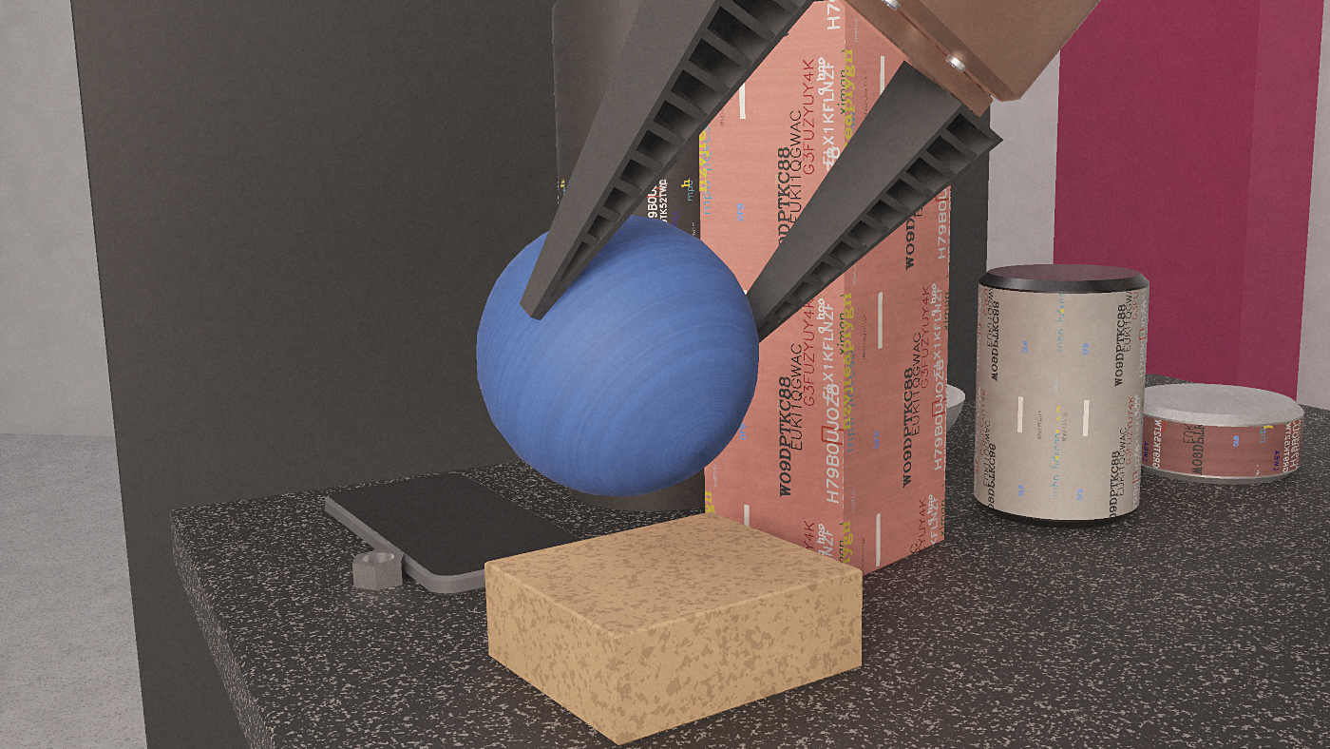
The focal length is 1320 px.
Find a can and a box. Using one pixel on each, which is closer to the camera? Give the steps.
Can: pixel (1060, 393), depth ≈ 57.2 cm
Box: pixel (672, 622), depth ≈ 39.5 cm
Depths: 39.5 < 57.2
Closer: box
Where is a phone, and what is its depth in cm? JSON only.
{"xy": [444, 528], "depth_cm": 57.9}
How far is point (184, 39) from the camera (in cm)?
79.2
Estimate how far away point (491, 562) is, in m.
0.451
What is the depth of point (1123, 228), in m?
2.775
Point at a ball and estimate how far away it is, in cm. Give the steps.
Location: (621, 363)
Edge pixels: (480, 385), (756, 331)
Size in the image = √((756 - 480)² + (385 - 331)²) = 281 px
Physical size ≈ 6.4 cm
Depth = focal length · physical size / size in the image = 1320 · 6.4 / 281 = 30.1 cm
